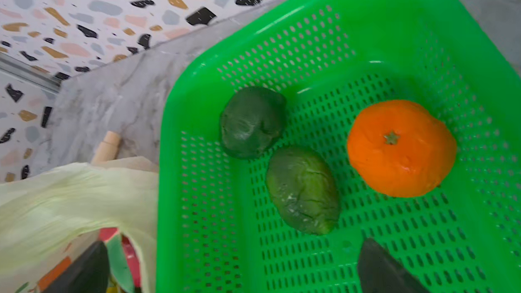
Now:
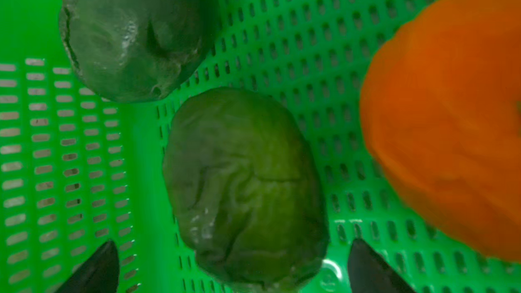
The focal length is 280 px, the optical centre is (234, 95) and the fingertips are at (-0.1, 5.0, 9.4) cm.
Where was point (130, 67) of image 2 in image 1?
[251, 138]
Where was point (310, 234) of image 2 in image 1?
[331, 198]
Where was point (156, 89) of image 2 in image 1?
[257, 150]
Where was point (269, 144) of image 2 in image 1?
[311, 160]
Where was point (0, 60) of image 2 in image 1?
[192, 135]
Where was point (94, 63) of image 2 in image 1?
[237, 135]
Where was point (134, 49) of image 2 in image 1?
[255, 129]
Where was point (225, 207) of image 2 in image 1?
[296, 183]
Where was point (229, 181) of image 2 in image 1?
[296, 173]
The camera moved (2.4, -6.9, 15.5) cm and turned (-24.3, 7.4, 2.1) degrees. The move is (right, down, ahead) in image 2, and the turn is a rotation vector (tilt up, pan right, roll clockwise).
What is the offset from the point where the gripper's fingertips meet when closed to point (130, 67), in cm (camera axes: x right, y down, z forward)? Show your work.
Same point in image 1: (251, 138)
Lens distortion: small
Corrected for the turn = (251, 138) rotated by (24.3, -7.4, -2.1) degrees = (214, 17)
Disparity in x = 214 - 130 = 84 px
Pixels from centre = 214 - 234 = -20 px
Depth = (focal length * move right - pixels from centre * move ahead) / disparity = (280 * 2.4 - (-20) * 15.5) / 84 = (672 - (-310)) / 84 = 982 / 84 = 11.7 cm
Right of the camera = (x - centre x) * depth / focal length = (130 - 234) * 11.7 / 280 = -4.3 cm
Down from the camera = (y - centre y) * depth / focal length = (67 - 95) * 11.7 / 280 = -1.2 cm
Offset = (right, down, depth) - fingertips = (-4.3, -1.2, 11.7) - (-0.1, 5.0, 9.4) = (-4.2, -6.2, 2.3) cm
Would closing now pinch that exact spot? no
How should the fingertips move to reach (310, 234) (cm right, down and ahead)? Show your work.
Same point in image 1: (331, 198)
Lens distortion: small
Corrected for the turn = (331, 198) rotated by (24.3, -7.4, -2.1) degrees = (289, 71)
Disparity in y = 71 - 234 = -163 px
Pixels from centre = 71 - 95 = -24 px
Depth = (focal length * move down - pixels from centre * move ahead) / disparity = (280 * (-6.9) - (-24) * 15.5) / (-163) = (-1932 - (-372)) / (-163) = -1560 / (-163) = 9.6 cm
Right of the camera: about 2.6 cm
Down from the camera: about 4.4 cm
Offset = (right, down, depth) - fingertips = (2.6, 4.4, 9.6) - (-0.1, 5.0, 9.4) = (2.7, -0.6, 0.2) cm
Would closing now pinch that exact spot? maybe
